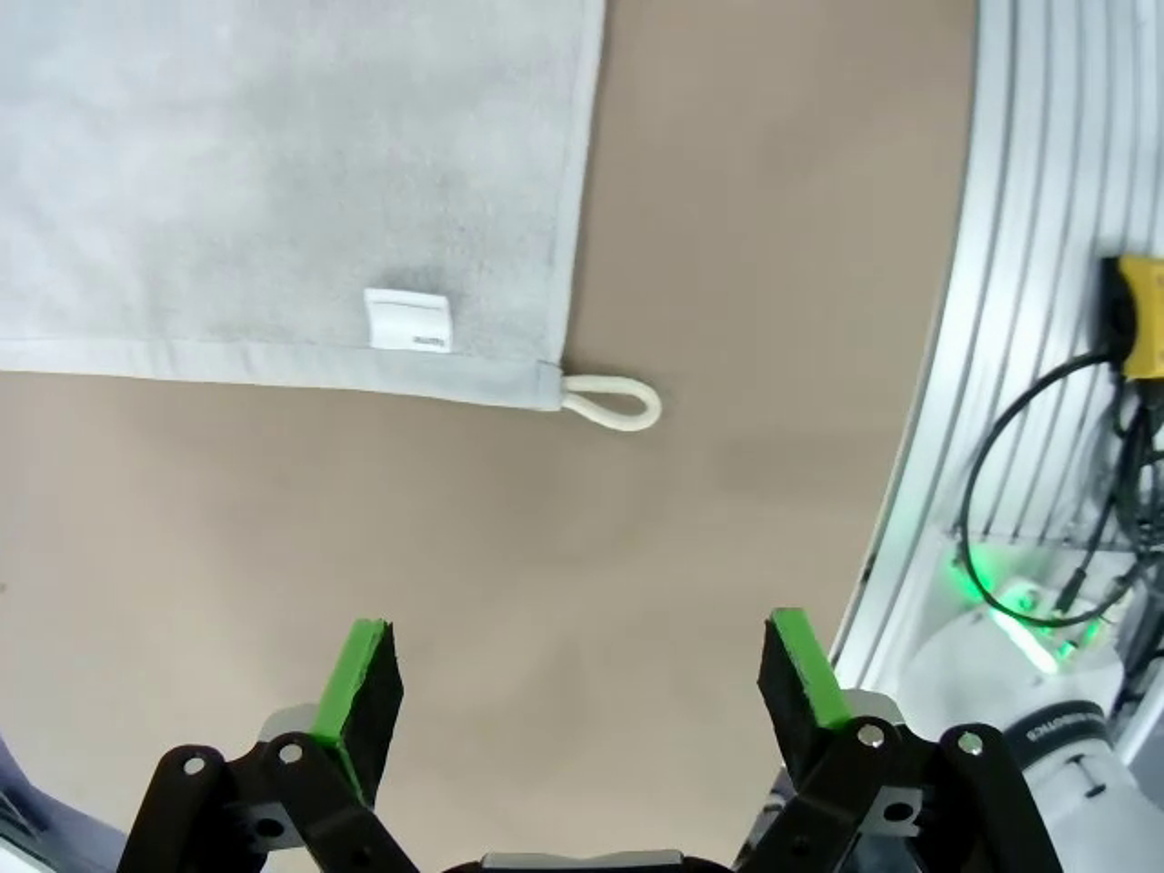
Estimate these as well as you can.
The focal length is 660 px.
From the image, the width of the small white label is estimated at 22mm.
From where the picture was taken, the small white label is about 235mm away.
